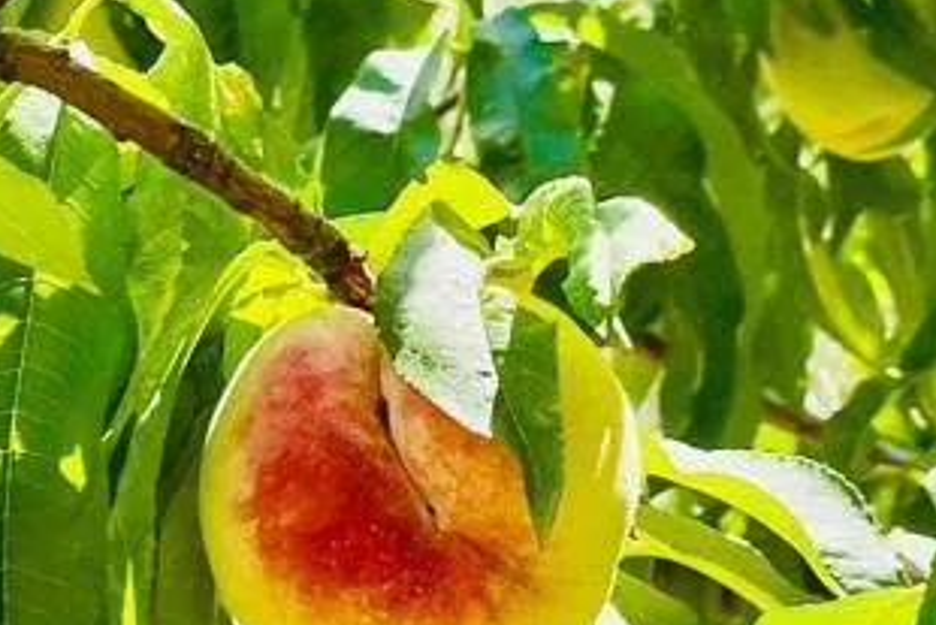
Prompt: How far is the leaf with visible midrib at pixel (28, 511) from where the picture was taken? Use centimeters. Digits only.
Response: 77.4

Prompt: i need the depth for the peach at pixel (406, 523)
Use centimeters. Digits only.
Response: 73.2

